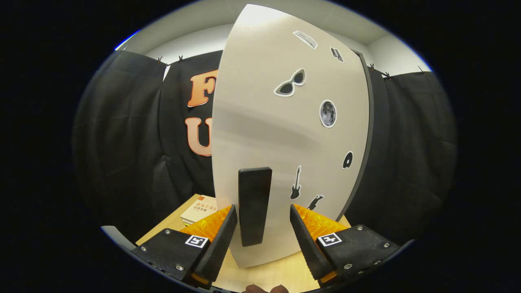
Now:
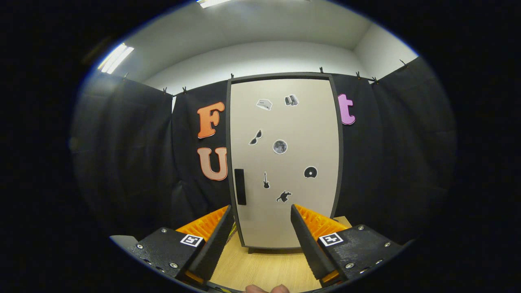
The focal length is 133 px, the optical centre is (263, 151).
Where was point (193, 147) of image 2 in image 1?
[182, 117]
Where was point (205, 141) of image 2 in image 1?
[195, 111]
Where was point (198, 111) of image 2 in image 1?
[192, 79]
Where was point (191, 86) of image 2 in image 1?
[188, 55]
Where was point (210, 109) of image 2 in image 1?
[205, 77]
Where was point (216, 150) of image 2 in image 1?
[207, 121]
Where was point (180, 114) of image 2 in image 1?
[171, 82]
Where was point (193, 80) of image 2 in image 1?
[192, 50]
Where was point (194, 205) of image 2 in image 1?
[178, 186]
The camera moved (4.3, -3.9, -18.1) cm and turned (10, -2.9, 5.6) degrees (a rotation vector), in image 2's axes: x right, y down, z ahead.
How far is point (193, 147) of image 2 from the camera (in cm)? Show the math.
Match in image 1: (182, 117)
Lens distortion: too large to triangulate
Depth ≈ 100.3 cm
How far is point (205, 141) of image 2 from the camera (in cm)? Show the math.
Match in image 1: (195, 111)
Lens distortion: too large to triangulate
Depth ≈ 97.2 cm
